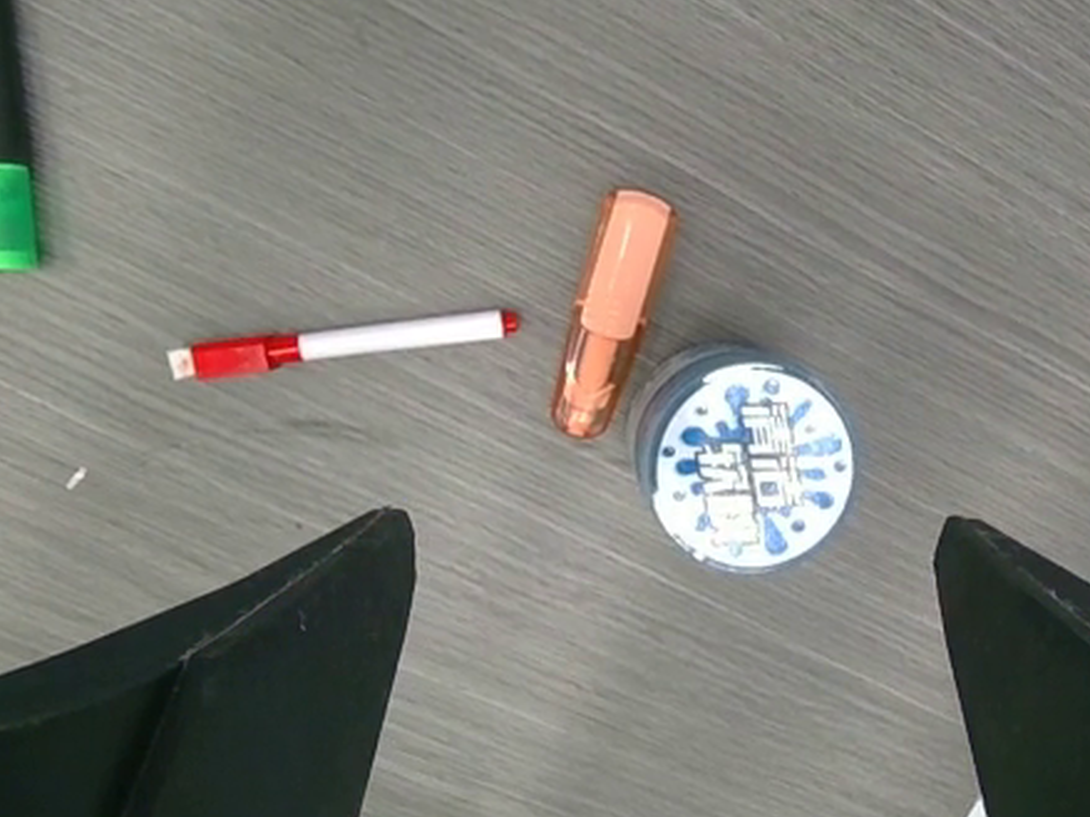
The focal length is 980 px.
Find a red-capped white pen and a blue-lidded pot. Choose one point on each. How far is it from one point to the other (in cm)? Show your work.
Red-capped white pen: pixel (256, 353), depth ≈ 31.5 cm
Blue-lidded pot: pixel (743, 443), depth ≈ 28.1 cm
Offset across the image ≈ 15.9 cm
Depth offset = 31.5 - 28.1 = 3.4 cm
Straight-line distance = √(offset across the image² + depth offset²) = √(15.9² + 3.4²) = 16.3 cm
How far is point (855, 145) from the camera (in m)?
0.342
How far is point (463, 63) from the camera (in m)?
0.321
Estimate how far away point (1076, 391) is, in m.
0.367
